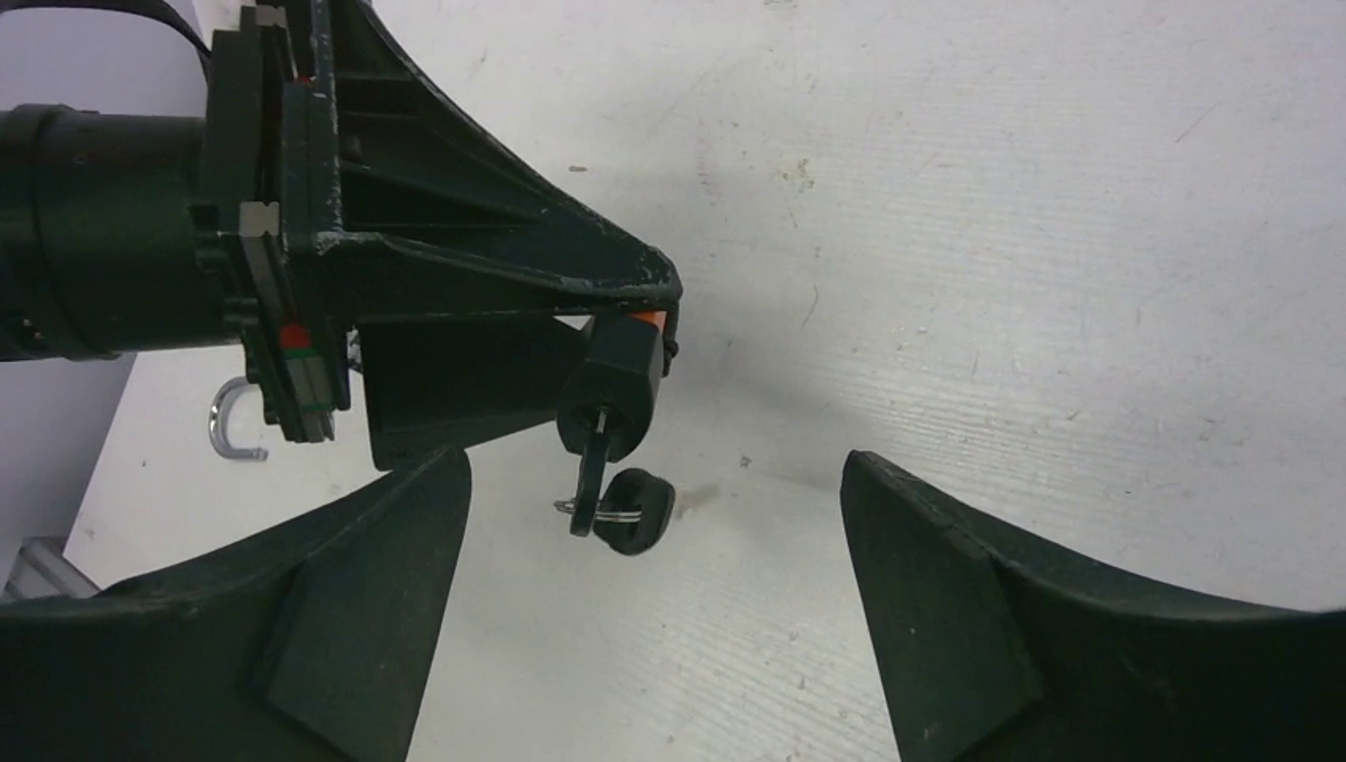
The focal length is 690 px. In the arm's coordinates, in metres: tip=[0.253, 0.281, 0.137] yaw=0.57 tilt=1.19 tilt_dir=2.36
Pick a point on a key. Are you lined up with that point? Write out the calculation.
Key: at (596, 464)
Spot straight below the gripper: (827, 508)
Gap right in the image ≈ -0.017 m
Gap up in the image ≈ 0.001 m
Image right, in the arm's axes = (cos(yaw), sin(yaw)) = (cos(0.57), sin(0.57)) = (0.842, 0.540)
Image up, in the arm's axes = (-sin(yaw), cos(yaw)) = (-0.540, 0.842)
Move = gap right × image right + gap up × image up = -0.017 × (0.842, 0.540) + 0.001 × (-0.540, 0.842) = (-0.015, -0.008) m
New position = tip + move = (0.253, 0.281) + (-0.015, -0.008) = (0.238, 0.273) m
Distance to move = √((-0.015)² + (-0.008)²) = 0.017 m
Lined up (within 0.02 m)? 0.017 < 0.02, so yes
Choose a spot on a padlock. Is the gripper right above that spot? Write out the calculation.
Padlock: at (623, 375)
Spot straight below the gripper: (827, 508)
Gap right in the image ≈ -0.007 m
Gap up in the image ≈ 0.020 m
Image right, in the arm's axes = (cos(yaw), sin(yaw)) = (cos(0.57), sin(0.57)) = (0.842, 0.540)
Image up, in the arm's axes = (-sin(yaw), cos(yaw)) = (-0.540, 0.842)
Move = gap right × image right + gap up × image up = -0.007 × (0.842, 0.540) + 0.020 × (-0.540, 0.842) = (-0.017, 0.013) m
New position = tip + move = (0.253, 0.281) + (-0.017, 0.013) = (0.236, 0.294) m
Distance to move = √((-0.017)² + 0.013²) = 0.021 m
Lined up (within 0.02 m)? 0.021 ≥ 0.02, so no
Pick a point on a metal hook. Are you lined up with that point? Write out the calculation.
Metal hook: at (218, 426)
Spot straight below the gripper: (827, 508)
Gap right in the image ≈ -0.414 m
Gap up in the image ≈ 0.069 m
Image right, in the arm's axes = (cos(yaw), sin(yaw)) = (cos(0.57), sin(0.57)) = (0.842, 0.540)
Image up, in the arm's axes = (-sin(yaw), cos(yaw)) = (-0.540, 0.842)
Move = gap right × image right + gap up × image up = -0.414 × (0.842, 0.540) + 0.069 × (-0.540, 0.842) = (-0.386, -0.165) m
New position = tip + move = (0.253, 0.281) + (-0.386, -0.165) = (-0.133, 0.116) m
Distance to move = √((-0.386)² + (-0.165)²) = 0.420 m
Lined up (within 0.02 m)? 0.420 ≥ 0.02, so no
